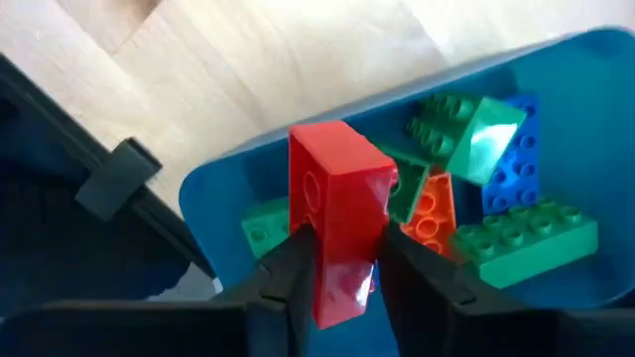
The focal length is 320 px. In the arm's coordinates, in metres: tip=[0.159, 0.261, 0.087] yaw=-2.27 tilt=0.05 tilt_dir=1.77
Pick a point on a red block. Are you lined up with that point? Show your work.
Red block: pixel (342, 174)
Going straight down, the gripper lands at: (349, 234)
Error right in the picture ≈ -0.003 m
Error up in the picture ≈ 0.027 m
Picture right, in the arm's axes = (cos(yaw), sin(yaw)) = (cos(-2.27), sin(-2.27)) = (-0.644, -0.765)
Picture up, in the arm's axes = (-sin(yaw), cos(yaw)) = (0.765, -0.644)
Move = error right · picture right + error up · picture up = -0.003 · (-0.644, -0.765) + 0.027 · (0.765, -0.644) = (0.023, -0.015) m
New position = tip + move = (0.159, 0.261) + (0.023, -0.015) = (0.182, 0.246) m
Distance to move = √(0.023² + (-0.015)²) = 0.027 m
Lined up (within 0.02 m)? 0.027 ≥ 0.02, so no
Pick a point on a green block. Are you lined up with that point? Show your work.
Green block: pixel (528, 241)
Going straight down, the gripper lands at: (349, 234)
Error right in the picture ≈ 0.090 m
Error up in the picture ≈ -0.028 m
Picture right, in the arm's axes = (cos(yaw), sin(yaw)) = (cos(-2.27), sin(-2.27)) = (-0.644, -0.765)
Picture up, in the arm's axes = (-sin(yaw), cos(yaw)) = (0.765, -0.644)
Move = error right · picture right + error up · picture up = 0.090 · (-0.644, -0.765) + (-0.028) · (0.765, -0.644) = (-0.079, -0.051) m
New position = tip + move = (0.159, 0.261) + (-0.079, -0.051) = (0.080, 0.210) m
Distance to move = √((-0.079)² + (-0.051)²) = 0.094 m
Lined up (within 0.02 m)? 0.094 ≥ 0.02, so no
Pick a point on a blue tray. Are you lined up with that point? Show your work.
Blue tray: pixel (578, 72)
Going straight down, the gripper lands at: (349, 234)
Error right in the picture ≈ 0.099 m
Error up in the picture ≈ 0.050 m
Picture right, in the arm's axes = (cos(yaw), sin(yaw)) = (cos(-2.27), sin(-2.27)) = (-0.644, -0.765)
Picture up, in the arm's axes = (-sin(yaw), cos(yaw)) = (0.765, -0.644)
Move = error right · picture right + error up · picture up = 0.099 · (-0.644, -0.765) + 0.050 · (0.765, -0.644) = (-0.026, -0.108) m
New position = tip + move = (0.159, 0.261) + (-0.026, -0.108) = (0.133, 0.153) m
Distance to move = √((-0.026)² + (-0.108)²) = 0.111 m
Lined up (within 0.02 m)? 0.111 ≥ 0.02, so no
